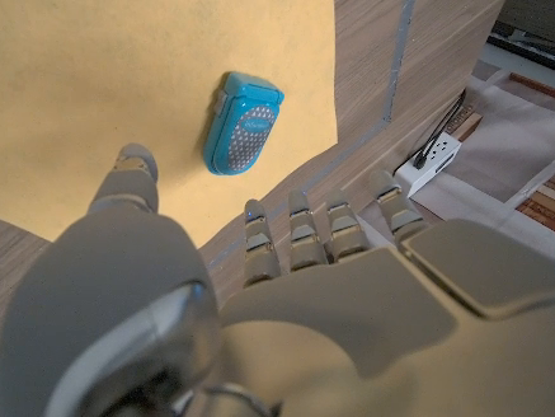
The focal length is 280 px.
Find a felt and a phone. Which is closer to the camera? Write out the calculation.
Felt: at (33, 99), depth ≈ 16.9 cm
Phone: at (243, 121), depth ≈ 24.1 cm
Compare the depths: 16.9 < 24.1
Closer: felt
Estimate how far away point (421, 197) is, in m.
0.657
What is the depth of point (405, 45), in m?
0.344
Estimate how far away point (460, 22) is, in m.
0.379
